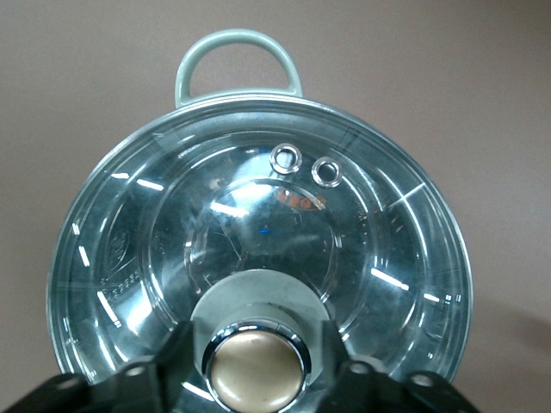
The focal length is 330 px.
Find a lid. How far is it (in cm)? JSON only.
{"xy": [264, 212], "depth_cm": 20.0}
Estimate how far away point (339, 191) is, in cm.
19.7
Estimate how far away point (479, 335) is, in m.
0.352
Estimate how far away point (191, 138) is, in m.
0.183
